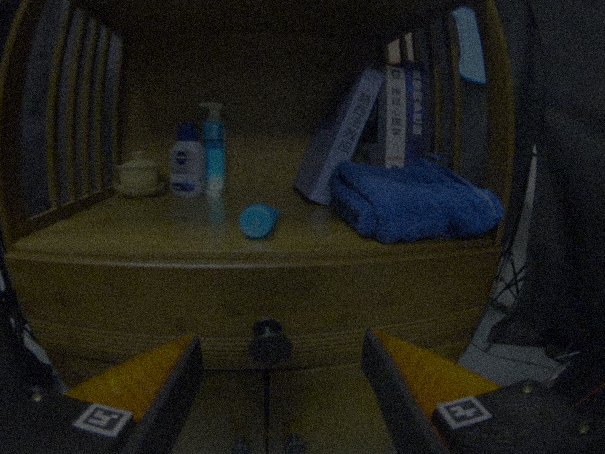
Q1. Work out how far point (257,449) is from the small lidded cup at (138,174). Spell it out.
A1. twenty-one inches

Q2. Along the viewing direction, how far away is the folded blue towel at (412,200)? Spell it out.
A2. twelve inches

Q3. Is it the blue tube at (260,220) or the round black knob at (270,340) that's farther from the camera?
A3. the blue tube

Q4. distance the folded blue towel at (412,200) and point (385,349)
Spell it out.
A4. eight inches

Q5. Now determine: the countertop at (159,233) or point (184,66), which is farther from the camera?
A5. point (184,66)

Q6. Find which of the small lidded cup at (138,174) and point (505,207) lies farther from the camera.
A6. the small lidded cup at (138,174)

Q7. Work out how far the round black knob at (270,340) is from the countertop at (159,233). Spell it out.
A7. seven inches

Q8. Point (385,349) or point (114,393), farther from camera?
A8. point (385,349)

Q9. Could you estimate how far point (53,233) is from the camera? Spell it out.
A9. eleven inches

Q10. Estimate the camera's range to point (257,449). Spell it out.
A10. fourteen inches

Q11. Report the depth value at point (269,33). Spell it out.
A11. twenty inches

